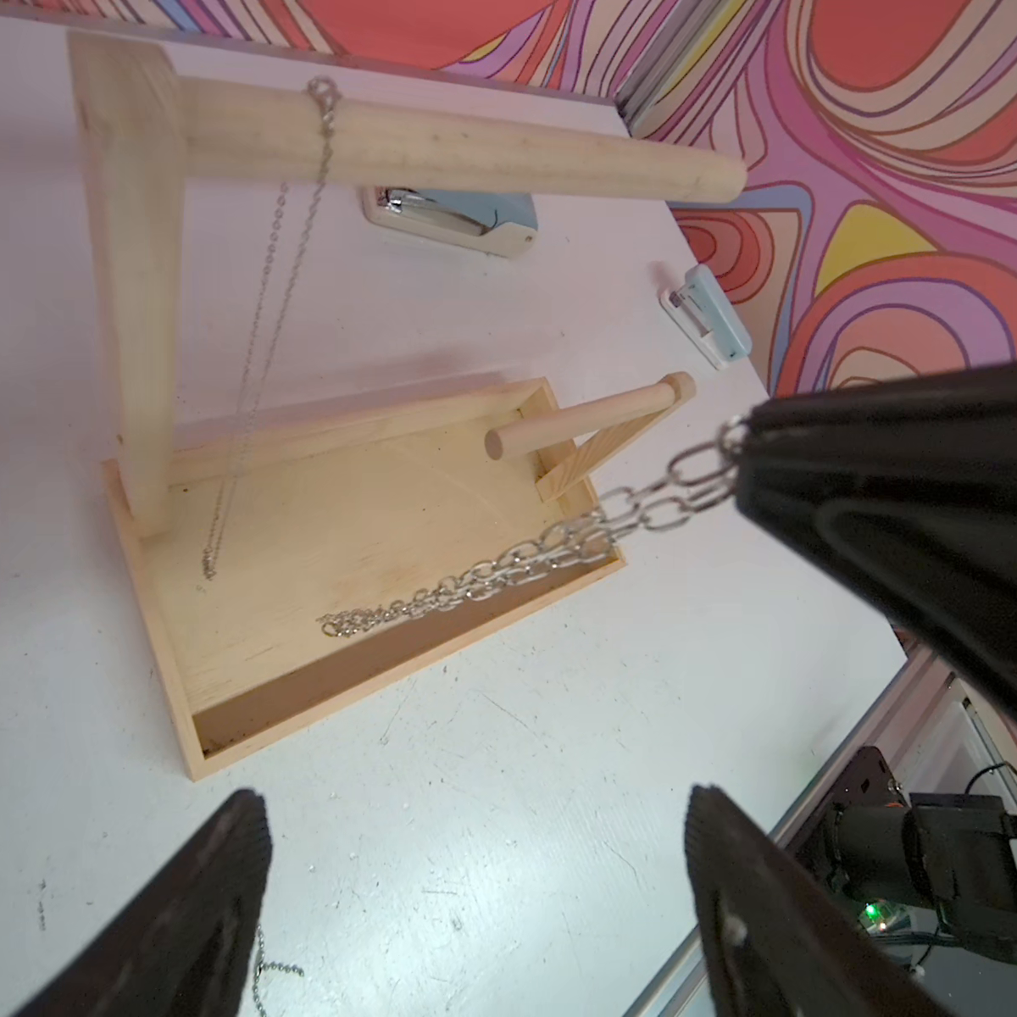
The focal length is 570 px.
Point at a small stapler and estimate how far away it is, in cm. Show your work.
Location: (473, 220)
Edge pixels: (368, 217), (537, 226)
Size in pixels = sqrt((537 - 368)^2 + (226 - 217)^2) = 169 px
True size: about 14.6 cm
Distance from the camera = focal length * true size / size in pixels = 570 * 14.6 / 169 = 49.2 cm
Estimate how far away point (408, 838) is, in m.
0.321
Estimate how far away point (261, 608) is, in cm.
32.2
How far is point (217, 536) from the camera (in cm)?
32.4
